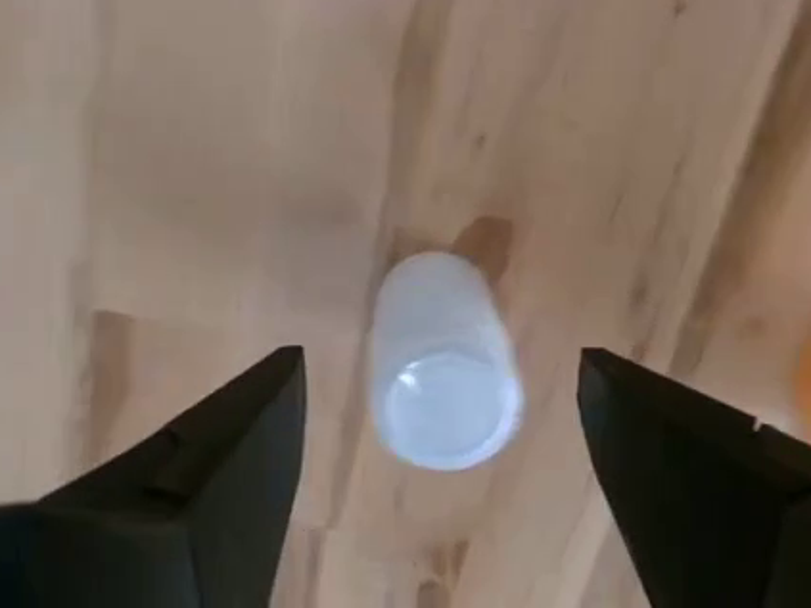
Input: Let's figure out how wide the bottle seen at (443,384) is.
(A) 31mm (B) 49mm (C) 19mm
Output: A
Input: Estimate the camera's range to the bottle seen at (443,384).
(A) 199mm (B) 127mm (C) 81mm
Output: B
